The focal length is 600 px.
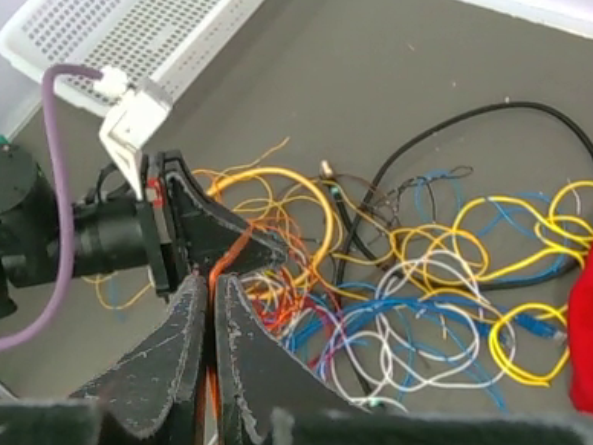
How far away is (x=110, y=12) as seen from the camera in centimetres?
86.2

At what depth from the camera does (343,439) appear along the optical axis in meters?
0.034

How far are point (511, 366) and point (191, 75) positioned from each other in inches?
19.70

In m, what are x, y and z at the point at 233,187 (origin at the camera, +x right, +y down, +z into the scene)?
(-0.077, -0.042, 0.715)

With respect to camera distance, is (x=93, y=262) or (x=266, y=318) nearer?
(x=93, y=262)

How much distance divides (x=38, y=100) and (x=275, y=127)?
37.0 cm

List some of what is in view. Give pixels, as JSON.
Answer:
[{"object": "orange cable", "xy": [214, 272]}]

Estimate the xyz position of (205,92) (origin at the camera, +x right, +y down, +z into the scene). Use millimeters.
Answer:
(-122, -173, 786)

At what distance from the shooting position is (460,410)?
574 millimetres

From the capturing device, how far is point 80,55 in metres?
0.843

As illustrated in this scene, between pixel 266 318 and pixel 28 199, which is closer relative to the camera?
pixel 28 199

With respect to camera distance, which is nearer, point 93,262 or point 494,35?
point 93,262

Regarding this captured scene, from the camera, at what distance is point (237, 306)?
117 millimetres

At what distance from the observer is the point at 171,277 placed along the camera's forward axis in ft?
1.398

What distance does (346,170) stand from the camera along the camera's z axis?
70.1 cm

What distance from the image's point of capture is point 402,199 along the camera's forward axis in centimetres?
67.4

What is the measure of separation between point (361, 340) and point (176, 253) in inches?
10.31

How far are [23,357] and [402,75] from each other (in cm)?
56.2
